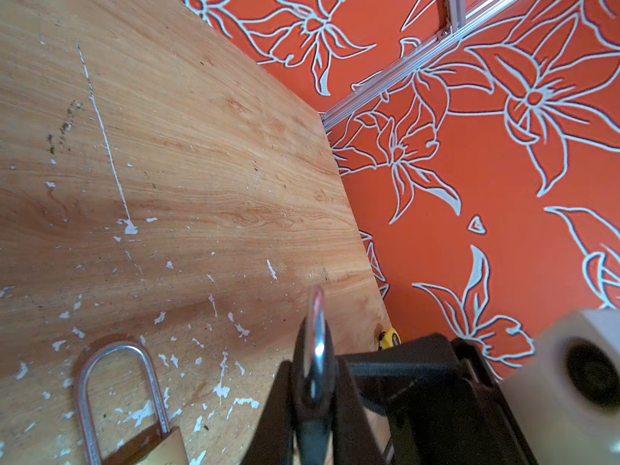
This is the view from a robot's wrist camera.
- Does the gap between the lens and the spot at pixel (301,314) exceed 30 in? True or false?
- False.
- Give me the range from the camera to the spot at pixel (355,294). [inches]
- 21.3 in.
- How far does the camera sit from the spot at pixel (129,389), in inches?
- 7.5 in.
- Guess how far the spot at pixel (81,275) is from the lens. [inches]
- 7.4 in.
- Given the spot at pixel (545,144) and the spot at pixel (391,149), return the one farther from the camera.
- The spot at pixel (391,149).
